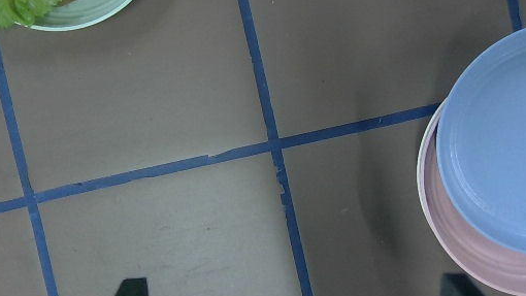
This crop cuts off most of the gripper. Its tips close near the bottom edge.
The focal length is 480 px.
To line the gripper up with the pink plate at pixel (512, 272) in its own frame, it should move 22cm to the right and 12cm down.
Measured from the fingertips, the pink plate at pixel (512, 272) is 36cm away.
